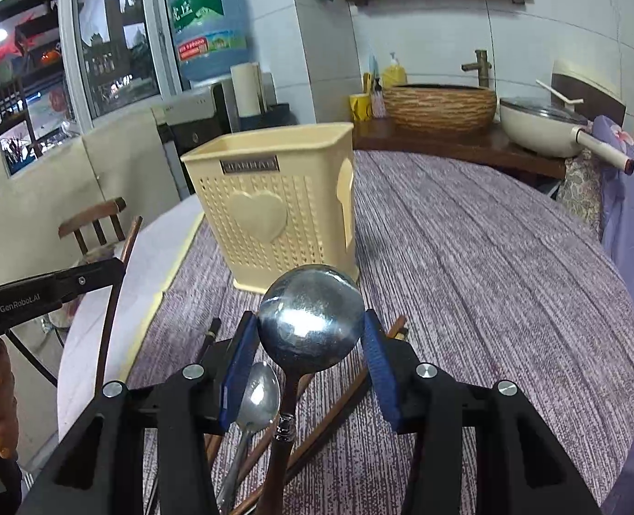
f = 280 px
Depth reading at pixel <309, 21>?
Answer: From the lens, pixel <309, 21> is about 28.2 inches away.
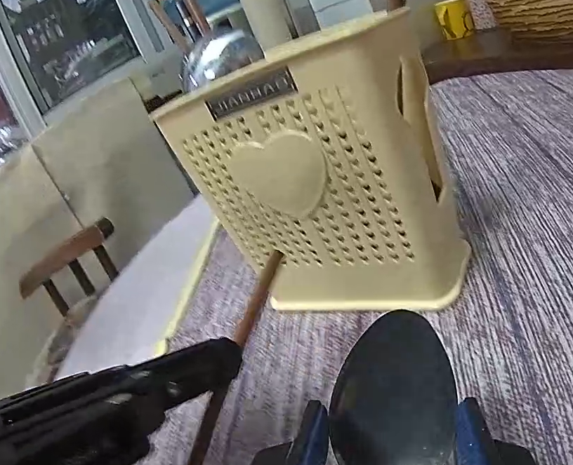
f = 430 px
Depth reading at pixel <530, 357>?
Answer: From the lens, pixel <530, 357> is about 6.7 inches away.
